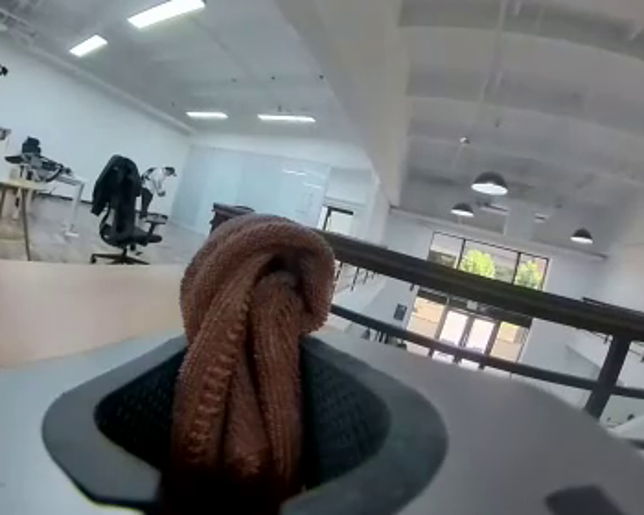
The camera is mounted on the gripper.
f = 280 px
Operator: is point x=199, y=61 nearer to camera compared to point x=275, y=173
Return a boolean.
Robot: true
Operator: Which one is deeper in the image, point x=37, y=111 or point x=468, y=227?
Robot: point x=468, y=227
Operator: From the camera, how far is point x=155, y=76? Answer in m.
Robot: 4.90
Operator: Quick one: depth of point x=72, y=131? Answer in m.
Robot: 4.22
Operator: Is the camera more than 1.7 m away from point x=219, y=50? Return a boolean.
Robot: true
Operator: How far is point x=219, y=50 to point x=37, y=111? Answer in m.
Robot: 4.31
